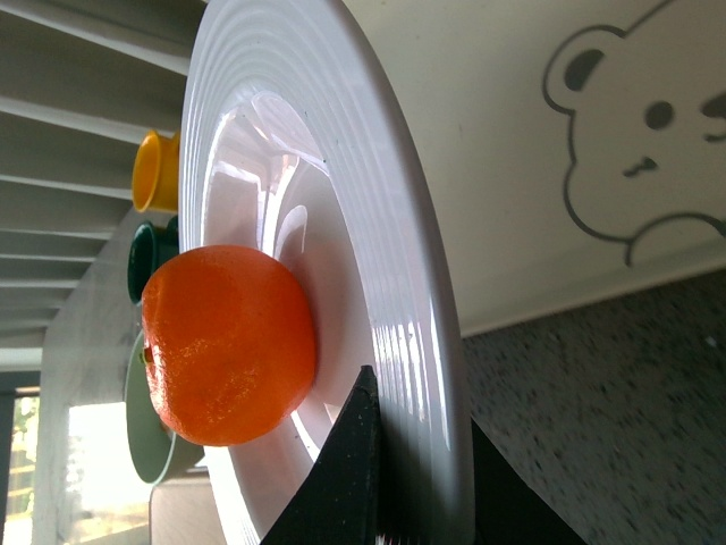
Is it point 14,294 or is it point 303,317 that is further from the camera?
point 14,294

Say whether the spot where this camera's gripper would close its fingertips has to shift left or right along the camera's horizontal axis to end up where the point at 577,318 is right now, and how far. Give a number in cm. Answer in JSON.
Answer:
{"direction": "right", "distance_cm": 7.7}

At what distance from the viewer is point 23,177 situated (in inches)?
21.42

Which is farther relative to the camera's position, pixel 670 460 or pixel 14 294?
pixel 14 294

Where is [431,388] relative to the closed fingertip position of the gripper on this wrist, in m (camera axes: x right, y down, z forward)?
(0.002, -0.007, -0.038)

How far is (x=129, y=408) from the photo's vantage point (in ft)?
1.37

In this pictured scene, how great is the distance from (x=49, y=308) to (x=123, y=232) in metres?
0.51

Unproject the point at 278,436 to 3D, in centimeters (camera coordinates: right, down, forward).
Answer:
(-3.4, 6.4, 18.3)

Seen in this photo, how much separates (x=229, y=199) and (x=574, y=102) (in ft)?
0.49

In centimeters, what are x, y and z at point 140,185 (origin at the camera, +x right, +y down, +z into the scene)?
(-21.5, -8.9, 43.2)

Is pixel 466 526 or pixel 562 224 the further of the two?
pixel 562 224

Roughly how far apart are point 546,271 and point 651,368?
2.03 inches

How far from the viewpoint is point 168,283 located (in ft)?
0.49

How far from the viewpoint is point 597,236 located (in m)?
0.17

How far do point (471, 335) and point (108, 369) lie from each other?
0.66 m

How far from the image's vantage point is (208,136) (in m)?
0.18

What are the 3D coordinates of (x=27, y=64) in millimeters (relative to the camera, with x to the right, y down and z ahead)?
(-322, -205, 431)

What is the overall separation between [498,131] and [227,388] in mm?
163

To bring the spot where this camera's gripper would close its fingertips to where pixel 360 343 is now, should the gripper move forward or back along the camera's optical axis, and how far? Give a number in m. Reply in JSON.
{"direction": "forward", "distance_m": 0.044}

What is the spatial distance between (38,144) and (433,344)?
2.137ft

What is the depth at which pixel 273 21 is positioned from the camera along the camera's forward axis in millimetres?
102

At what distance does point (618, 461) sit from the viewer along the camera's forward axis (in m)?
0.16

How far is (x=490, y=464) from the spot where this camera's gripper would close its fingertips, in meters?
0.03

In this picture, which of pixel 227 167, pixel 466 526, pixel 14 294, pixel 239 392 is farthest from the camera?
pixel 14 294

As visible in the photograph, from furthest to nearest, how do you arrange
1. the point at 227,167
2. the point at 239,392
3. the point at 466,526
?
1. the point at 227,167
2. the point at 239,392
3. the point at 466,526

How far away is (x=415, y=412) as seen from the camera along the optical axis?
2.68 inches

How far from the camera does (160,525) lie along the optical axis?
0.46 m
